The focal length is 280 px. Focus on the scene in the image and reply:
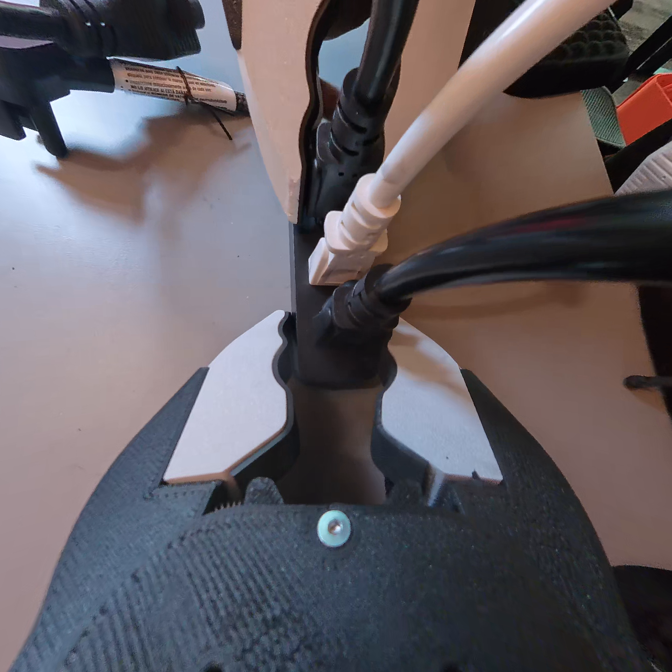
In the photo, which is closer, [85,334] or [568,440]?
[85,334]

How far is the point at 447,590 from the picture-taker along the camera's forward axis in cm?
4.3

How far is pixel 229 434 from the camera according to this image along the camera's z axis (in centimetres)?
7.1

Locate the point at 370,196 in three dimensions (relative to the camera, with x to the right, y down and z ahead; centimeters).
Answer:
(1.0, -3.9, 7.9)

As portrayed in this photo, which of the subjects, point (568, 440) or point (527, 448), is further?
point (568, 440)

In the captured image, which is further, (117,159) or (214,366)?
(117,159)

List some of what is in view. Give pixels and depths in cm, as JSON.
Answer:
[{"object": "worktop", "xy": [109, 291], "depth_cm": 13.0}, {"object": "white plug", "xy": [347, 247], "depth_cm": 9.7}]

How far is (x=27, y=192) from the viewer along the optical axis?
131 mm

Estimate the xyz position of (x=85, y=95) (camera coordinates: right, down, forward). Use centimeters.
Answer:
(-13.0, -12.5, 14.7)

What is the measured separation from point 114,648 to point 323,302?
11.0 centimetres

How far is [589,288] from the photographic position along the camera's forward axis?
0.203m

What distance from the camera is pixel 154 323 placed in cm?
13.2

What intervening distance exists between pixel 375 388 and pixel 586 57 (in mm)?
323

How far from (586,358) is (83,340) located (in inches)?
11.24

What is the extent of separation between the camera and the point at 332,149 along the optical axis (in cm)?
9.3

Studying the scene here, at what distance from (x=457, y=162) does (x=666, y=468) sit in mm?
246

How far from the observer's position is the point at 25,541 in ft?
0.344

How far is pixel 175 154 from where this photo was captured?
0.152m
